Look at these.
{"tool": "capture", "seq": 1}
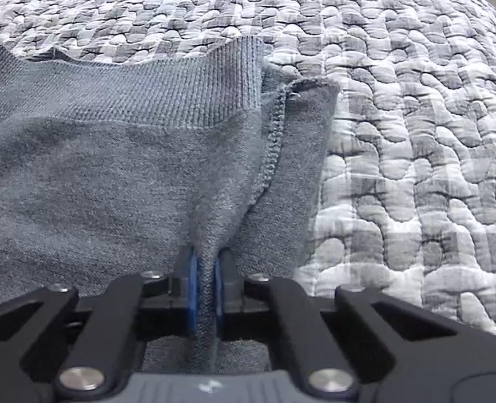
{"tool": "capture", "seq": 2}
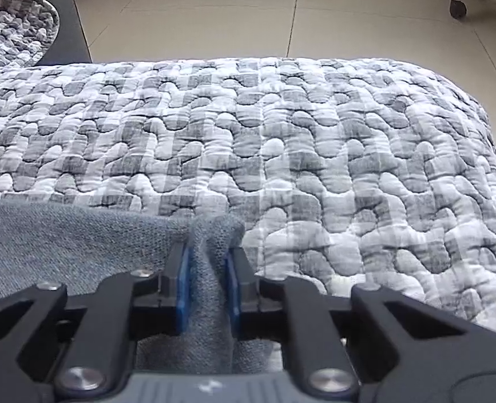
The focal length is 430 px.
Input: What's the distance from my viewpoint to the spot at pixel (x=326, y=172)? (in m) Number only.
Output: 0.234
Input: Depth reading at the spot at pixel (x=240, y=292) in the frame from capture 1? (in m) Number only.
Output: 0.101
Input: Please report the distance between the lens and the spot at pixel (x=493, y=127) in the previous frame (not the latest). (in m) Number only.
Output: 0.221
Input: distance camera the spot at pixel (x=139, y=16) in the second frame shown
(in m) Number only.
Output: 1.304
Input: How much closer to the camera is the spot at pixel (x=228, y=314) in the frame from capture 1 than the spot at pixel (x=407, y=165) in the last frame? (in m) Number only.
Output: 0.142
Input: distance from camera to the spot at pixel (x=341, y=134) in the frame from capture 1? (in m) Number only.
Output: 0.229
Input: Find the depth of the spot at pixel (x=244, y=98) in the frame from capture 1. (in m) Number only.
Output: 0.217
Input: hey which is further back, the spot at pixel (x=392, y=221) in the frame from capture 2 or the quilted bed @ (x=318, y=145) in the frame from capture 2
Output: quilted bed @ (x=318, y=145) in the frame from capture 2
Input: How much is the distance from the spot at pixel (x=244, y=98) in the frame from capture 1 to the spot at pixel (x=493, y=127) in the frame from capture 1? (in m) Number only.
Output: 0.149
